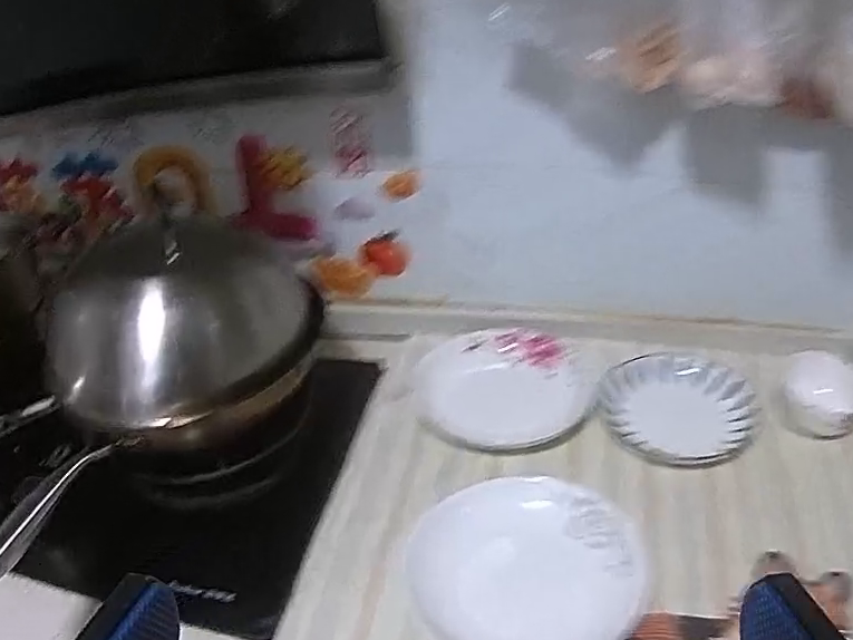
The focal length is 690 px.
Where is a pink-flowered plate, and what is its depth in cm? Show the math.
Location: (504, 388)
Opposite edges: (416, 395), (594, 386)
Size in the image = sqrt((594 - 416)^2 + (395 - 386)^2) = 178 px
Real size: about 22.1 cm
Depth = focal length * real size / size in the image = 690 * 22.1 / 178 = 85.7 cm
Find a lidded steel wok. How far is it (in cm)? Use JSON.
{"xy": [181, 347], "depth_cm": 58.8}
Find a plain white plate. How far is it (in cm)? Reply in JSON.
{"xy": [526, 575], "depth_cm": 61.7}
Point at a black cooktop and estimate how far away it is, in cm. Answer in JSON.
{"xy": [231, 514], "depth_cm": 68.1}
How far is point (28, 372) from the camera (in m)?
0.73
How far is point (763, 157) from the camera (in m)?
0.76
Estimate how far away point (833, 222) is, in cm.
79.4
